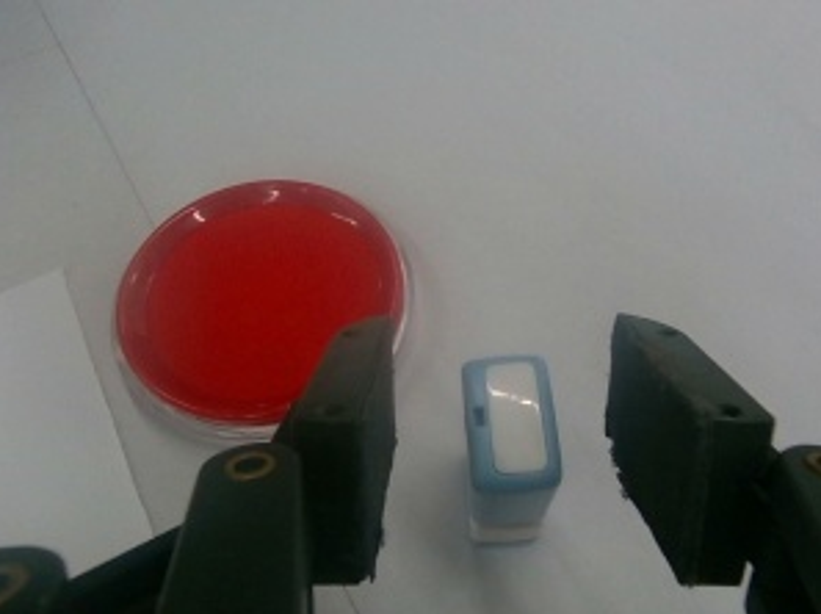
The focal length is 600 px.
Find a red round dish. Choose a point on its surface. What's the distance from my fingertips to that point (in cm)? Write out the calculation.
Where the fingertips would meet: pixel (496, 377), depth ≈ 11.2 cm
Red round dish: pixel (269, 266), depth ≈ 16.5 cm
Ahead = object depth - fingertip depth = 16.5 - 11.2 = 5.3 cm
Right of the fingertips ≈ -5.8 cm
Down from the fingertips ≈ -2.7 cm
Straight-line distance = sqrt(ahead^2 + right^2 + down^2) = sqrt(5.3^2 + (-5.8)^2 + (-2.7)^2) = 8.3 cm
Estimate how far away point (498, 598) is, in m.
0.137
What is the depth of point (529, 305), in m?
0.175
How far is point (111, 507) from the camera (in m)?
0.145
